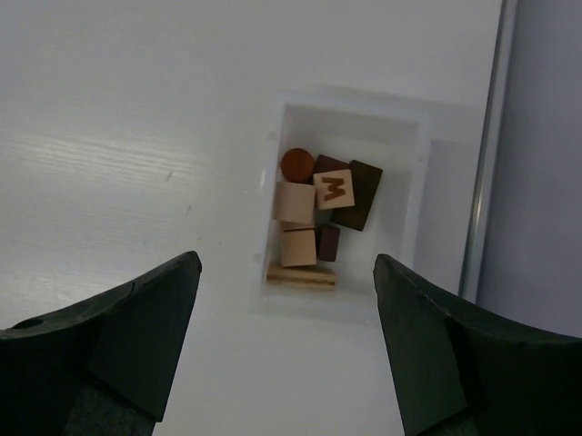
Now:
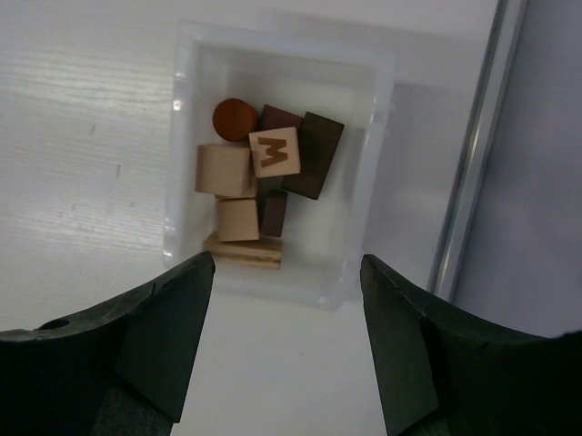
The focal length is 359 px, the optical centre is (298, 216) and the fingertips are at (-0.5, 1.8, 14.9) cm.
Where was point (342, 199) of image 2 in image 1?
[382, 231]
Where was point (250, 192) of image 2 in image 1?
[312, 222]
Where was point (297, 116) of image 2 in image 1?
[345, 163]
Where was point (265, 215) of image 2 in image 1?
[321, 244]
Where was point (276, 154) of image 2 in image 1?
[336, 190]
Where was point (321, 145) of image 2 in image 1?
[365, 186]
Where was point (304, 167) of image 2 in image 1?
[356, 202]
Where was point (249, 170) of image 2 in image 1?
[314, 203]
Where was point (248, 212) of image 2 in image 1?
[308, 240]
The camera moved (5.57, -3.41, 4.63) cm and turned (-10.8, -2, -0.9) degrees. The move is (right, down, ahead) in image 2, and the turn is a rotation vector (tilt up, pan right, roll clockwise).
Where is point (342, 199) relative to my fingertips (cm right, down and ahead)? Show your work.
Match in image 1: (382, 231)
Lens distortion: small
Corrected for the turn = (382, 231) rotated by (10.8, 2, 0.9) degrees = (397, 164)
Parallax in x = 397 - 342 = 55 px
Pixels from centre = 397 - 298 = 99 px
Depth = (focal length * move right - pixels from centre * move ahead) / parallax = (359 * 5.57 - 99 * 4.63) / 55 = (1999.63 - 458.37) / 55 = 1541.26 / 55 = 28.0 cm
Right of the camera = (x - centre x) * depth / focal length = (342 - 298) * 28.0 / 359 = 3.4 cm
Down from the camera = (y - centre y) * depth / focal length = (199 - 216) * 28.0 / 359 = -1.3 cm
From the fingertips = (right, down, depth) - fingertips = (3.4, -1.3, 28.0) - (-0.5, 1.8, 14.9) = (3.9, -3.1, 13.1) cm
Would closing now pinch that exact spot? no
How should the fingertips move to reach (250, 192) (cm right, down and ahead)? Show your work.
Match in image 1: (312, 222)
Lens distortion: small
Corrected for the turn = (312, 222) rotated by (10.8, 2, 0.9) degrees = (325, 154)
Parallax in x = 325 - 250 = 75 px
Pixels from centre = 325 - 298 = 27 px
Depth = (focal length * move right - pixels from centre * move ahead) / parallax = (359 * 5.57 - 27 * 4.63) / 75 = (1999.63 - 125.01) / 75 = 1874.62 / 75 = 25.0 cm
Right of the camera = (x - centre x) * depth / focal length = (250 - 298) * 25.0 / 359 = -3.3 cm
Down from the camera = (y - centre y) * depth / focal length = (192 - 216) * 25.0 / 359 = -1.7 cm
From the fingertips = (right, down, depth) - fingertips = (-3.3, -1.7, 25.0) - (-0.5, 1.8, 14.9) = (-2.8, -3.5, 10.1) cm
Would closing now pinch that exact spot? no
